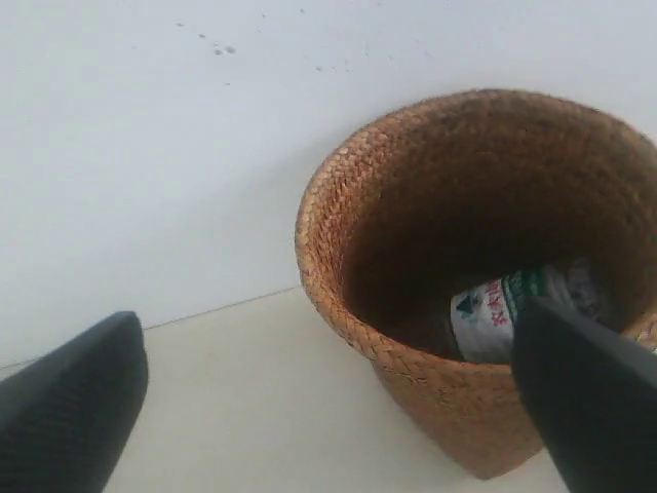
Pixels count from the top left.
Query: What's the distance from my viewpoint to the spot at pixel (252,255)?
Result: 57.1 cm.
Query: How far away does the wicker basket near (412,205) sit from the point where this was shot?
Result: 51.0 cm.
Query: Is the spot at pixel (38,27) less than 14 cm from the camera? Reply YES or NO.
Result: NO.
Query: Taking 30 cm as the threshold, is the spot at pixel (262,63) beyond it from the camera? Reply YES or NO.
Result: YES.
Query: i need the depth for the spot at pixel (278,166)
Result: 48.7 cm.
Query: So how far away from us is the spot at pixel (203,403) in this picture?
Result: 55.4 cm.
